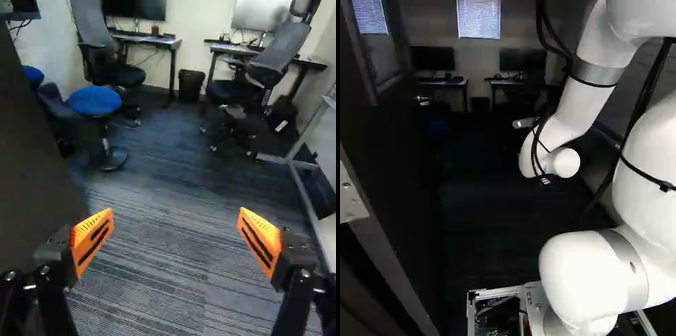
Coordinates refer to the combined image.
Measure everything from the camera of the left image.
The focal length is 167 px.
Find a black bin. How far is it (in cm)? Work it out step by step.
Position in the image: (190, 84)
Edges: (179, 86), (201, 86)
Size in the image = 201 - 179 = 22 px
Actual size ≈ 31.8 cm
Distance from the camera = focal length * actual size / size in the image = 167 * 31.8 / 22 = 241.4 cm
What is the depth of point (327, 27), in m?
1.77
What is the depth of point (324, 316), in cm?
9.5
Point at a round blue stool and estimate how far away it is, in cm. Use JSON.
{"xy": [94, 101], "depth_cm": 104.2}
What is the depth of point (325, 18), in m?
1.75
